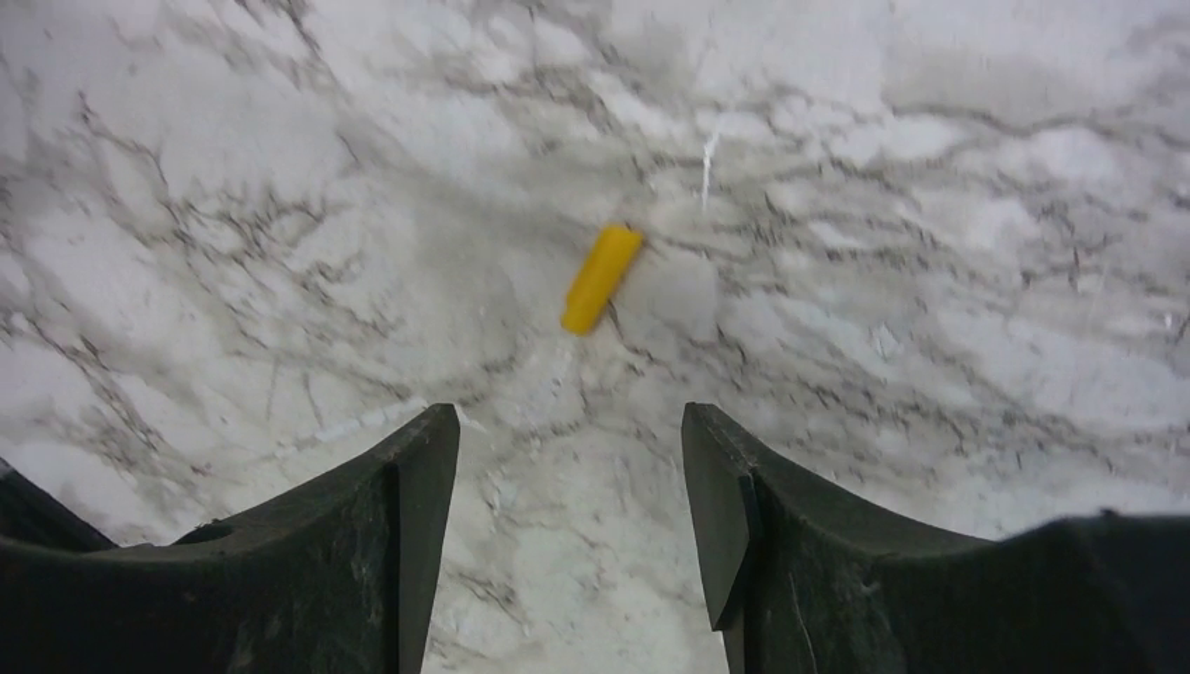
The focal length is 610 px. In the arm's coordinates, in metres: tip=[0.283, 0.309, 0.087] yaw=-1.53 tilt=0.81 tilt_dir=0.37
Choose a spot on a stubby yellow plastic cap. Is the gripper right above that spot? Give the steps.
Stubby yellow plastic cap: pixel (597, 281)
Going straight down, the gripper lands at: (644, 368)
Offset right in the picture ≈ -0.016 m
Offset up in the picture ≈ 0.032 m
Picture right, in the arm's axes = (cos(yaw), sin(yaw)) = (cos(-1.53), sin(-1.53)) = (0.041, -0.999)
Picture up, in the arm's axes = (-sin(yaw), cos(yaw)) = (0.999, 0.041)
Move = offset right * picture right + offset up * picture up = -0.016 * (0.041, -0.999) + 0.032 * (0.999, 0.041) = (0.031, 0.017) m
Goal = tip + move = (0.283, 0.309) + (0.031, 0.017) = (0.314, 0.326) m
Distance to move = sqrt(0.031^2 + 0.017^2) = 0.035 m
Lined up (within 0.02 m)? 0.035 >= 0.02, so no
